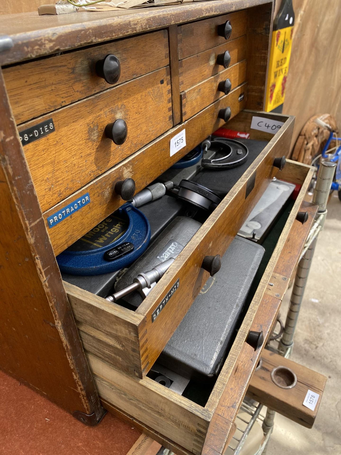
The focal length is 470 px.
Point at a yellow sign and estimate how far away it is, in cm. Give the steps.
Position in the image: (278, 67)
Opposite edges: (271, 110), (284, 28)
Span in pixels = √((284 - 271)² + (110 - 28)²) = 83 px
Physical span ≈ 20.5 cm
Distance from the camera = focal length · physical span / span in pixels = 470 · 20.5 / 83 = 116.1 cm
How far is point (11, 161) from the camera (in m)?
0.413
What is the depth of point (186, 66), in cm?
63.1
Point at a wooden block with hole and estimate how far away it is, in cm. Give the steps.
Position in the image: (286, 394)
Opposite edges: (258, 369), (318, 408)
Span in pixels = √((318 - 258)² + (408 - 369)²) = 72 px
Physical span ≈ 12.4 cm
Distance from the camera = focal length · physical span / span in pixels = 470 · 12.4 / 72 = 80.9 cm
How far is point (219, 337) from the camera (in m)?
0.604
